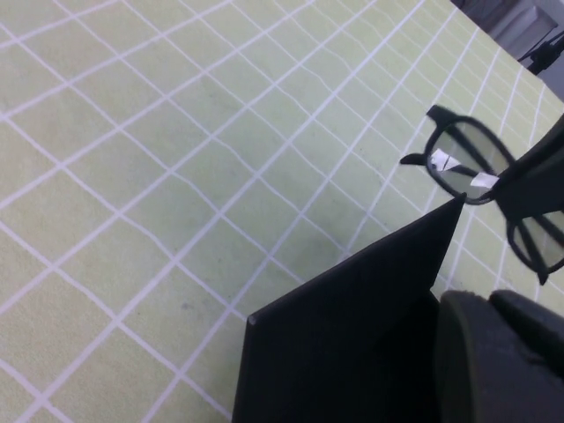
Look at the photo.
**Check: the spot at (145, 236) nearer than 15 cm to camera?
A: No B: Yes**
A

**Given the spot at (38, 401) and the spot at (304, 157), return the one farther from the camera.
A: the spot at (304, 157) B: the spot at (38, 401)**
A

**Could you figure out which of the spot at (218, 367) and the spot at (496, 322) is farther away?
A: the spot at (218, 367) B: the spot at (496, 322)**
A

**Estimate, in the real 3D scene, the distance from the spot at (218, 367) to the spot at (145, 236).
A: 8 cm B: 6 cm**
A

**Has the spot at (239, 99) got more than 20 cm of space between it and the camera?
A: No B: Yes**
B

